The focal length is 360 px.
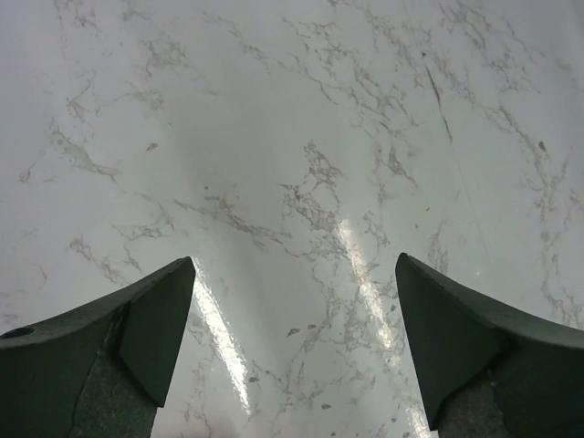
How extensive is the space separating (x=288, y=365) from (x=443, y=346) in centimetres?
29.7

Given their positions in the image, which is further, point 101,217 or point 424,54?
point 424,54

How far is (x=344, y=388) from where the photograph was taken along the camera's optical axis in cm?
38.4

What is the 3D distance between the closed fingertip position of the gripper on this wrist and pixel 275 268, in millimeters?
216

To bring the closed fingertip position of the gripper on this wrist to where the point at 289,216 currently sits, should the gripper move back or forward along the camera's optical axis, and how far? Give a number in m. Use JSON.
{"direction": "forward", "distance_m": 0.213}

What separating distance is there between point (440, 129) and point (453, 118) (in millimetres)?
20

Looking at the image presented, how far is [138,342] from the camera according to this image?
0.097 meters

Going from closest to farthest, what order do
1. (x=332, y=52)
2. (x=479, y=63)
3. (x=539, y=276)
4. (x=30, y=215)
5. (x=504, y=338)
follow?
(x=504, y=338)
(x=30, y=215)
(x=332, y=52)
(x=479, y=63)
(x=539, y=276)

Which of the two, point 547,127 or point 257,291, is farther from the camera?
point 547,127

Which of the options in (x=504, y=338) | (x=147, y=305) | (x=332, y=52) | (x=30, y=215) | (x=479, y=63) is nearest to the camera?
(x=504, y=338)

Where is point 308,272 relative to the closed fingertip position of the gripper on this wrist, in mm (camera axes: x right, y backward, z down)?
(14, -220, 35)

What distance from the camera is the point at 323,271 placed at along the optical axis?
372mm

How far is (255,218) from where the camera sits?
356mm

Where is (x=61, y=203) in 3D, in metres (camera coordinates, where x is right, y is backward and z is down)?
(-0.213, -0.320, -0.016)

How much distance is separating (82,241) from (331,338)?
0.859 feet

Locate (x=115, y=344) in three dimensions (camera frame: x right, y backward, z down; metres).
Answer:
(-0.044, -0.086, 0.030)

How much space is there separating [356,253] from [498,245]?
0.175 m

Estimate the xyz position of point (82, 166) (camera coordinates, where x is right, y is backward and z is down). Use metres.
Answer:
(-0.195, -0.322, -0.049)

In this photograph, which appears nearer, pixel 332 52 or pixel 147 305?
pixel 147 305

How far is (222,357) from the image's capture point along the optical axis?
1.170ft

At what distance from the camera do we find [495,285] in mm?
414

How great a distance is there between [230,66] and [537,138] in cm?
35.7

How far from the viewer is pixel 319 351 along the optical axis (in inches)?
14.82

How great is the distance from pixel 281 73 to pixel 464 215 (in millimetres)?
251

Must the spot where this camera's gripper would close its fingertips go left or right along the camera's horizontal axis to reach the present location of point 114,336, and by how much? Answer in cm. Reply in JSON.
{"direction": "left", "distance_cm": 4.2}

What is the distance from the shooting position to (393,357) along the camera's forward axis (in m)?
0.394

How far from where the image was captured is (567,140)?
42.3 cm
